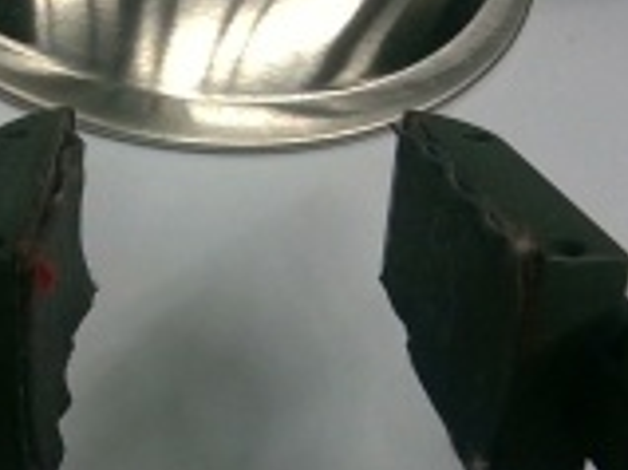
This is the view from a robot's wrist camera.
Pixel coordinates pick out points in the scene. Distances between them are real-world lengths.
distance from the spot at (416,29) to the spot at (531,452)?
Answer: 0.116m.
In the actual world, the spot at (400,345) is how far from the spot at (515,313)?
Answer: 0.069m.
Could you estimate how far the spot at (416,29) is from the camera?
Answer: 0.176m.
